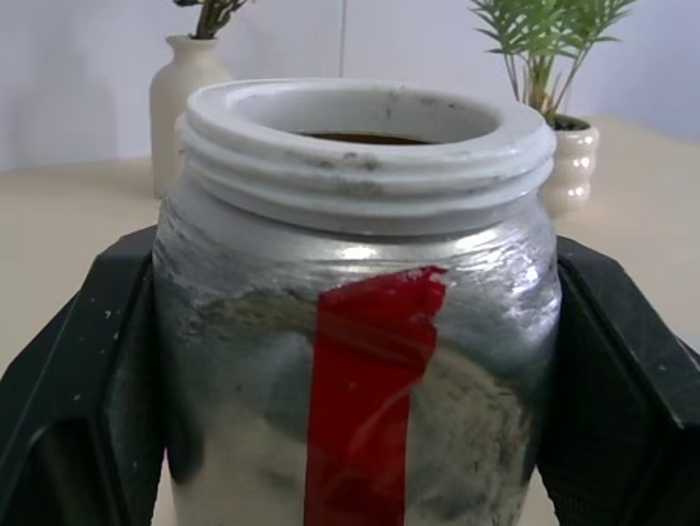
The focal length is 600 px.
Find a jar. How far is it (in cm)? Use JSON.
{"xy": [357, 286], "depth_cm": 6.0}
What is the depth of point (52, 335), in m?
0.066
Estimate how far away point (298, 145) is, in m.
0.061
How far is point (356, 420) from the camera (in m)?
0.062
